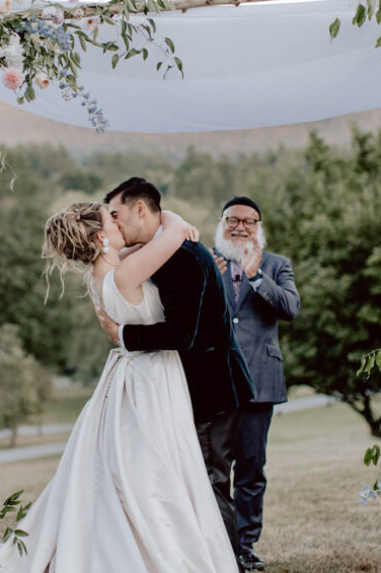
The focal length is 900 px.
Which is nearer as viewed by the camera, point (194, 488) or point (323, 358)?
point (194, 488)

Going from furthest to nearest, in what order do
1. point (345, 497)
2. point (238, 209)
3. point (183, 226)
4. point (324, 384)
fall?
point (324, 384), point (345, 497), point (238, 209), point (183, 226)

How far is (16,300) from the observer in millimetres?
28102

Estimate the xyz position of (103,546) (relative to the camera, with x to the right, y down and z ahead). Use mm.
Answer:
(-353, 1048, 3727)

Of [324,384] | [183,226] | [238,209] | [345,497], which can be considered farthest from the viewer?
[324,384]

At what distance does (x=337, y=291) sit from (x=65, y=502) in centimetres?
1263

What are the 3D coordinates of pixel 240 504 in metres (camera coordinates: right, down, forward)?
(0.28, 1.21, 5.17)

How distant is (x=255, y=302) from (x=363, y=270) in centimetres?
1124

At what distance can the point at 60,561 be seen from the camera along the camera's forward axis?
146 inches

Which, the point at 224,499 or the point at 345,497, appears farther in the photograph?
the point at 345,497

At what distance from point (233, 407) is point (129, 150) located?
1791 inches

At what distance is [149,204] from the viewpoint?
152 inches

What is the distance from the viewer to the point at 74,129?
54.3m

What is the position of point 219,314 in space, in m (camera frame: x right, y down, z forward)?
(0.12, 0.12, 3.94)

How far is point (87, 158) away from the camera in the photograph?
153 feet

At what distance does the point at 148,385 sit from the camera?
391 centimetres

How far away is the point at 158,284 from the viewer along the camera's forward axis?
3825mm

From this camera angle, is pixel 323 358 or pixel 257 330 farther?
pixel 323 358

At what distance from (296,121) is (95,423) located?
2264 millimetres

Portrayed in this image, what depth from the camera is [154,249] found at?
369cm

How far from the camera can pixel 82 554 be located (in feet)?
12.4

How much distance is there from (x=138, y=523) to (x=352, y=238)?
1354cm

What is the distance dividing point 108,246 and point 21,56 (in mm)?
907
